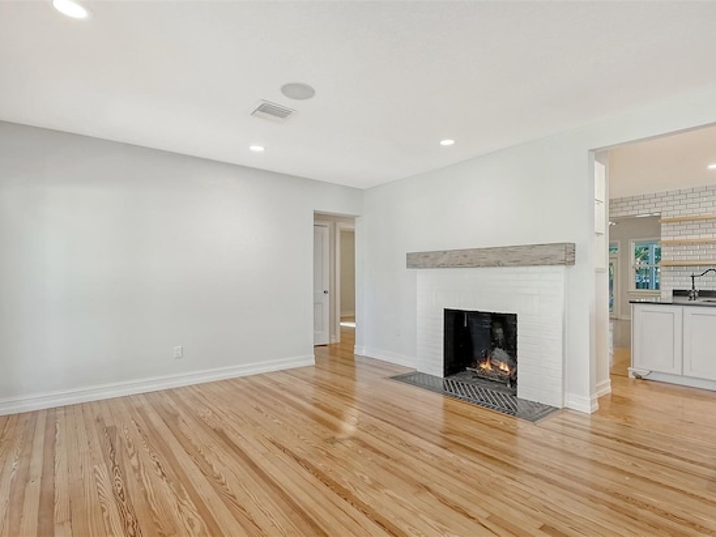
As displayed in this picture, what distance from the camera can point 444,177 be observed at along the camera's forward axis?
481 cm

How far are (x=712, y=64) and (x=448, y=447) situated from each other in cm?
304

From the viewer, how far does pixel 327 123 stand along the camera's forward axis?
3440 millimetres

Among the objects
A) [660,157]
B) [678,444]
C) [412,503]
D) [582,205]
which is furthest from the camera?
[660,157]

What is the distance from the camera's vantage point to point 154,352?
4.22m

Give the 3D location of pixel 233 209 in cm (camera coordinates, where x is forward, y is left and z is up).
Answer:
(479, 153, 72)

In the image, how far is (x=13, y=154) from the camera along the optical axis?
3.53 m

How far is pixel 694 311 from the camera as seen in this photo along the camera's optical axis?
4154mm

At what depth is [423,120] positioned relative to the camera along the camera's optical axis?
3367mm

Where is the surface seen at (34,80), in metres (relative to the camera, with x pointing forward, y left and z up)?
(2.74, 2.25, 1.31)

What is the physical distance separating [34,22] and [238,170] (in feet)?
8.98

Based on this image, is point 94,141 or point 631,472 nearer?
point 631,472

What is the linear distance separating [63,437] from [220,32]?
10.2 ft

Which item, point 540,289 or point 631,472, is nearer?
point 631,472

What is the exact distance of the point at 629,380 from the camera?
14.7 feet

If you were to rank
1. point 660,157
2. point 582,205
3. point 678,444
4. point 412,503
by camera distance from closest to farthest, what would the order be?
point 412,503
point 678,444
point 582,205
point 660,157

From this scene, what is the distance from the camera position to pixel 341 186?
5.83m

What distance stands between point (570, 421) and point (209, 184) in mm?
4428

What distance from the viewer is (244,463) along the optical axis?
8.36 feet

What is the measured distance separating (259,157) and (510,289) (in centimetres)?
312

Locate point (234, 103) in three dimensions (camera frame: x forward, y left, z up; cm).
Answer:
(306, 96, 129)

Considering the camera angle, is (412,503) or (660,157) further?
(660,157)

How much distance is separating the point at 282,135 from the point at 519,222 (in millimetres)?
2541
